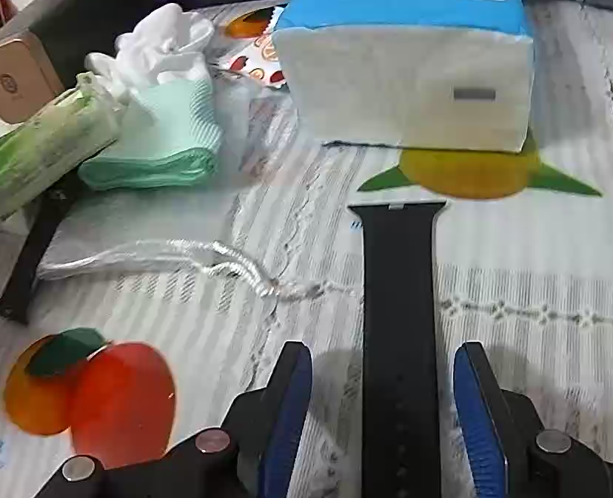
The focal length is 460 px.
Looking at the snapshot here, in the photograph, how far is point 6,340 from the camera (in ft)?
0.536

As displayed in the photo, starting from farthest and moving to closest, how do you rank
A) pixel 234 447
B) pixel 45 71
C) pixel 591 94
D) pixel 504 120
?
pixel 45 71 > pixel 591 94 > pixel 504 120 > pixel 234 447

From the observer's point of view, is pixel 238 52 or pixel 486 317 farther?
pixel 238 52

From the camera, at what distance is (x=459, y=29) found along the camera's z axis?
125mm

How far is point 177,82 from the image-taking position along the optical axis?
0.207m

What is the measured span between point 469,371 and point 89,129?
0.583 ft

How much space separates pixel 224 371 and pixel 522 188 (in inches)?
4.71

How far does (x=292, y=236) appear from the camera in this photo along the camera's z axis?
0.159 metres

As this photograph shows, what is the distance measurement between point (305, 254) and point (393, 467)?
0.246ft

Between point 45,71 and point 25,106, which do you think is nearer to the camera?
point 45,71

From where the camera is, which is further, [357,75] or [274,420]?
[357,75]

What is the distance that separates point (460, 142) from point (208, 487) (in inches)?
5.77

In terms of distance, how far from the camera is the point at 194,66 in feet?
0.737

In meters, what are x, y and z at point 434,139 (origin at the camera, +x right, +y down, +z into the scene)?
(0.048, -0.042, 0.166)

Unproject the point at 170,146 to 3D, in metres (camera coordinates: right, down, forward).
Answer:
(-0.056, -0.041, 0.176)

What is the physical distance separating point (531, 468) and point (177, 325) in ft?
0.388

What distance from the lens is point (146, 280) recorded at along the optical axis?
16.3cm

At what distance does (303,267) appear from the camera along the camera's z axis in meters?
0.151

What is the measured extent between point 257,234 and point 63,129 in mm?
104

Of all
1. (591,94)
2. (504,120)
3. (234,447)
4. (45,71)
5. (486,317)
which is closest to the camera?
(234,447)

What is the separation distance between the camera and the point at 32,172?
0.178m

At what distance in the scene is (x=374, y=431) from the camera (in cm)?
11.5

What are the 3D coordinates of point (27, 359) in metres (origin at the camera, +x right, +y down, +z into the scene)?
(-0.114, 0.044, 0.155)
